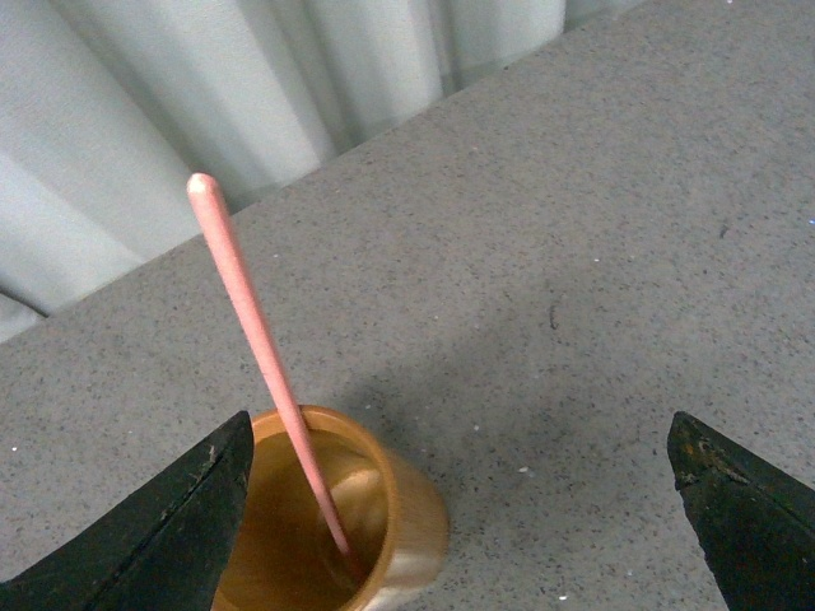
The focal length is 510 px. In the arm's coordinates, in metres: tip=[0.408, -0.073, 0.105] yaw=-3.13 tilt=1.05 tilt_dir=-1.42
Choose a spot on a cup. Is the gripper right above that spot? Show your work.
Cup: at (397, 499)
Going straight down, the gripper lands at: (511, 534)
Offset right in the picture ≈ -0.031 m
Offset up in the picture ≈ -0.001 m
Picture right, in the arm's axes = (cos(yaw), sin(yaw)) = (cos(-3.13), sin(-3.13)) = (-1.000, -0.012)
Picture up, in the arm's axes = (-sin(yaw), cos(yaw)) = (0.012, -1.000)
Move = offset right × picture right + offset up × picture up = -0.031 × (-1.000, -0.012) + (-0.001) × (0.012, -1.000) = (0.031, 0.001) m
Target = tip + move = (0.408, -0.073) + (0.031, 0.001) = (0.439, -0.072) m
Distance to move = √(0.031² + 0.001²) = 0.031 m
Lined up (within 0.02 m)? 0.031 ≥ 0.02, so no
